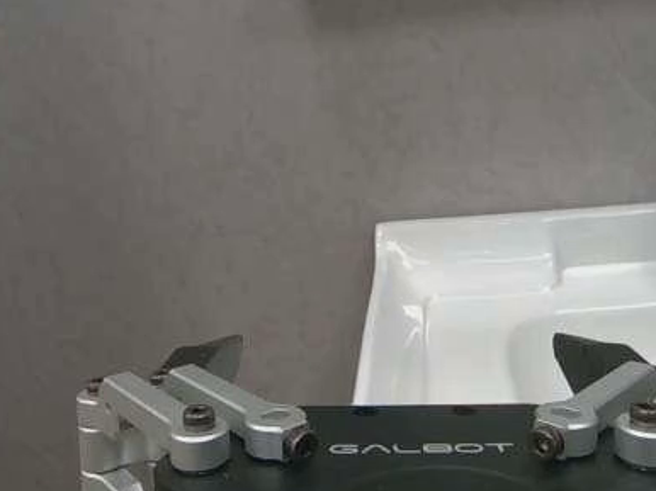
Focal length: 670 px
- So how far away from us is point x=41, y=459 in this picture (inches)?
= 42.1
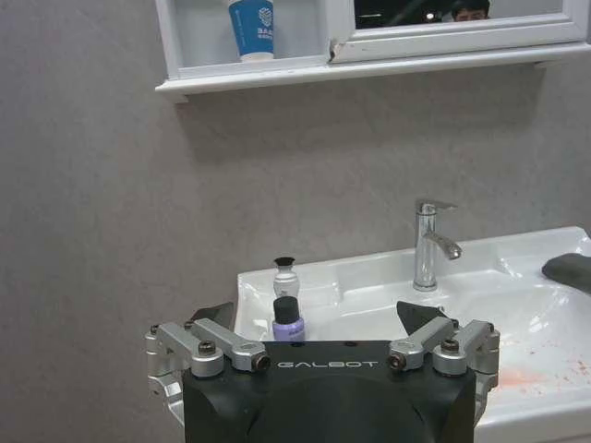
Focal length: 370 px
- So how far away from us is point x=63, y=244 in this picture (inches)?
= 29.7
